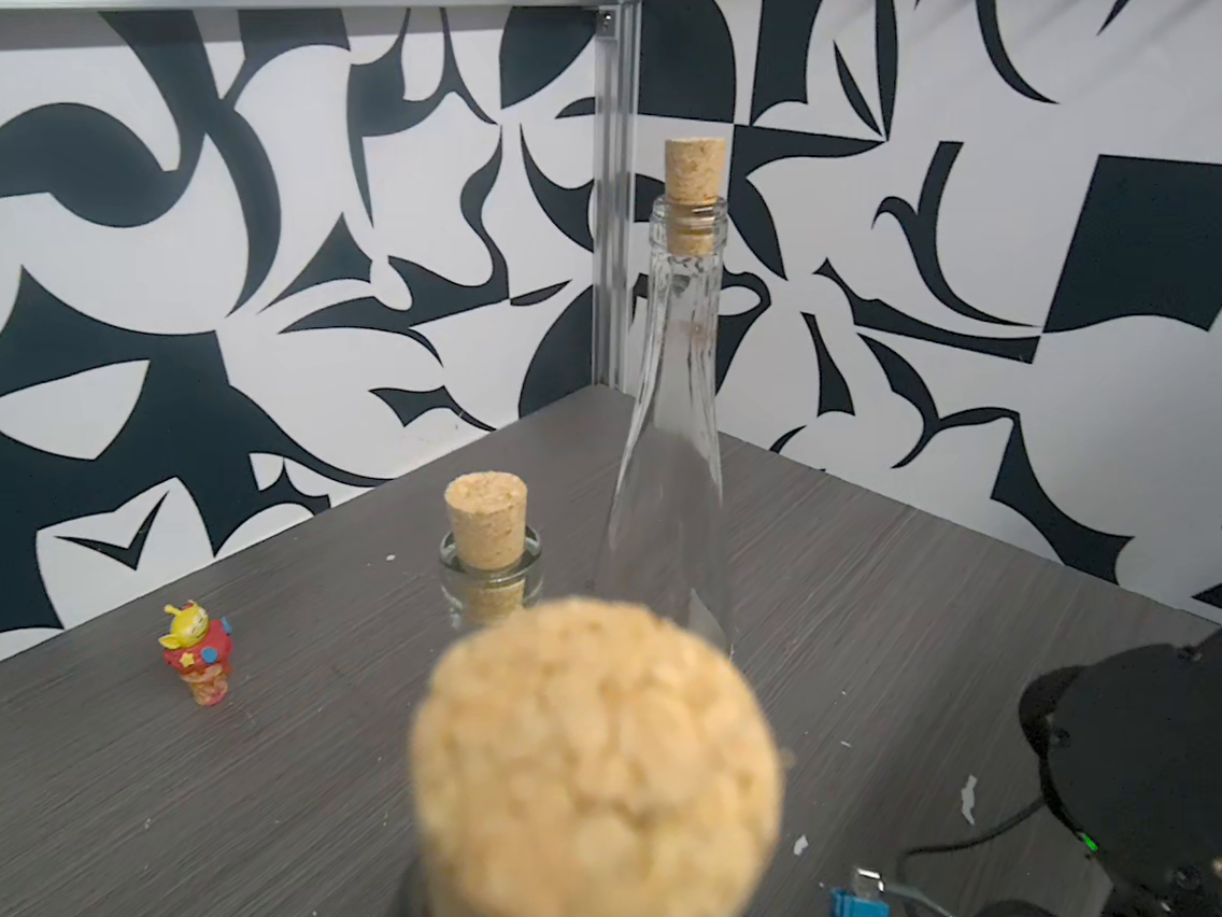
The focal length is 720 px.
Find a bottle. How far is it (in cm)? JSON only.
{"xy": [657, 521], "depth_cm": 31.6}
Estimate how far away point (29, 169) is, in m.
0.483
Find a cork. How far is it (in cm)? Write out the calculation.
Pixel: (485, 498)
Endpoints: (486, 471), (486, 570)
Size in pixels = 570 − 471 = 99 px
Physical size ≈ 2.5 cm
Depth = focal length × physical size ÷ size in pixels = 720 × 2.5 ÷ 99 = 18.2 cm
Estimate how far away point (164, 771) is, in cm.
45.3
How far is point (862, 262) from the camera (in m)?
0.706
